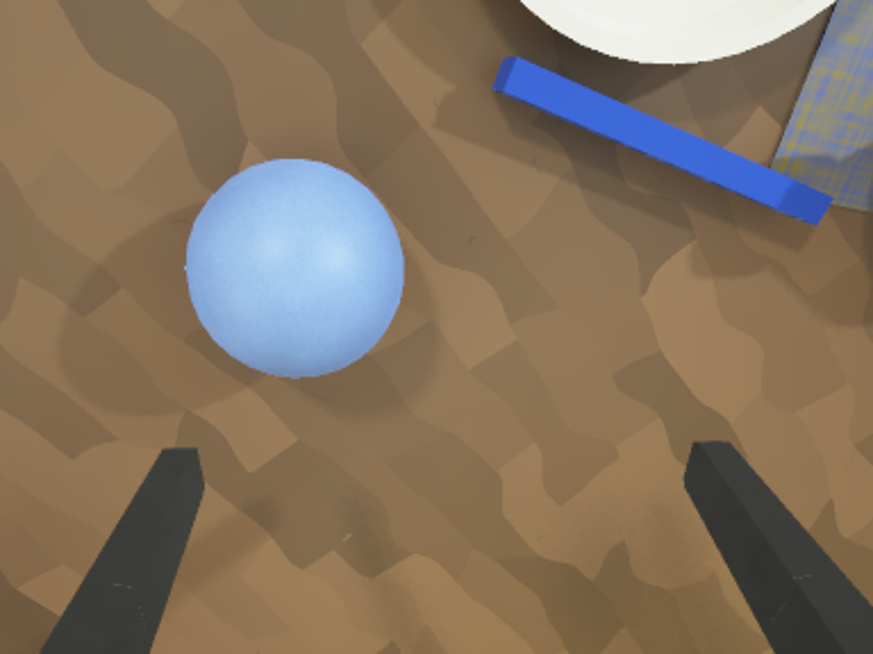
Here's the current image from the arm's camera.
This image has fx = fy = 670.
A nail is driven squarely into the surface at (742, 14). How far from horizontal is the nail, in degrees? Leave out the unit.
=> 19
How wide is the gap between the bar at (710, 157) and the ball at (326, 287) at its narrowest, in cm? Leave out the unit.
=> 4.3
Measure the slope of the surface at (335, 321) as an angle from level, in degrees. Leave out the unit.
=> 23
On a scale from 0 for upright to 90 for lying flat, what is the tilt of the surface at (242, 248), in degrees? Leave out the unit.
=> 55
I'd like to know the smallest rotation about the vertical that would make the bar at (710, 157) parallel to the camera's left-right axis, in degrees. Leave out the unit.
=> 22
